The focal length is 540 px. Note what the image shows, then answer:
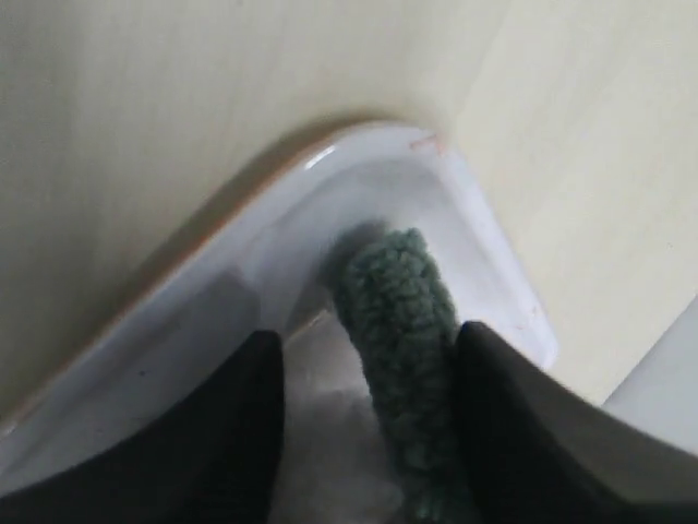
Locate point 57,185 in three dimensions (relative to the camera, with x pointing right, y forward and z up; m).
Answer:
(-0.046, 0.086, 0.009)

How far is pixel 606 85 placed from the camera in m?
0.153

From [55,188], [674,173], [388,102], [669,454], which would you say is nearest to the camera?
[669,454]

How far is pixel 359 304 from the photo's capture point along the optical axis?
120 millimetres

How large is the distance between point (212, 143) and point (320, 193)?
0.025m

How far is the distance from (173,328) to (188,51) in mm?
57

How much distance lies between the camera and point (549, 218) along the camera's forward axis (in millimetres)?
184

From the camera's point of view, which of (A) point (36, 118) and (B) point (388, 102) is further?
(B) point (388, 102)

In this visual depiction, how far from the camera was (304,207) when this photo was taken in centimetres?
11.2

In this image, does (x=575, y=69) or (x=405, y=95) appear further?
(x=575, y=69)

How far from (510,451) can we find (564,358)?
230 mm

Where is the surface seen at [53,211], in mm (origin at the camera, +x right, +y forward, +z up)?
(-48, 88, 5)

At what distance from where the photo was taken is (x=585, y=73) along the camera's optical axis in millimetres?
144

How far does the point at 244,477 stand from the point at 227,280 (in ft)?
0.137

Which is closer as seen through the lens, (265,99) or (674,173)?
(265,99)

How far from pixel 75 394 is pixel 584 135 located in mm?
150

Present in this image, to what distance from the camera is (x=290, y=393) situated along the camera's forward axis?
142 mm

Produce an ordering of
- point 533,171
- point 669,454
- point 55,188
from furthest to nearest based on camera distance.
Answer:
point 533,171
point 55,188
point 669,454

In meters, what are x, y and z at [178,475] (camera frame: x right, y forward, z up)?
(-0.019, 0.061, -0.027)

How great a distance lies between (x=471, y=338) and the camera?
0.108 meters

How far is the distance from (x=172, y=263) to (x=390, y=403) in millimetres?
53

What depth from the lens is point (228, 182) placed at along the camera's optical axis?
103 millimetres

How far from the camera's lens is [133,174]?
0.091 meters
